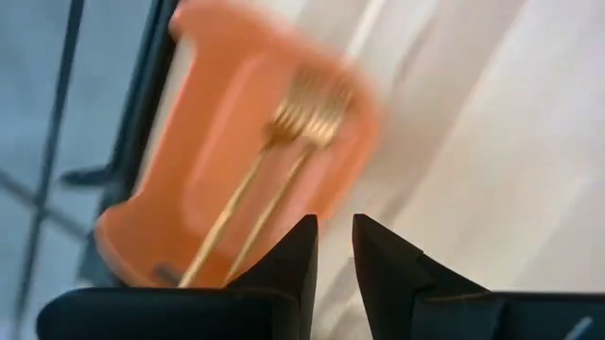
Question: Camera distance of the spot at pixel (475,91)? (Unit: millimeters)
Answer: The spot at pixel (475,91) sits about 213 millimeters away.

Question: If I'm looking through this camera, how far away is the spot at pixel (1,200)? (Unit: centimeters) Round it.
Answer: That's 151 centimeters.

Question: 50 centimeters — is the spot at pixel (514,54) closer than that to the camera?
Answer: Yep

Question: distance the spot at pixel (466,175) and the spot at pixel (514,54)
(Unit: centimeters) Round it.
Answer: roughly 9 centimeters

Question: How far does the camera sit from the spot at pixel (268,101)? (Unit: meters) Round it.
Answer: 0.26 meters or so.

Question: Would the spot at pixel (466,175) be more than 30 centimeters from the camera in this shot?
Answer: Nope

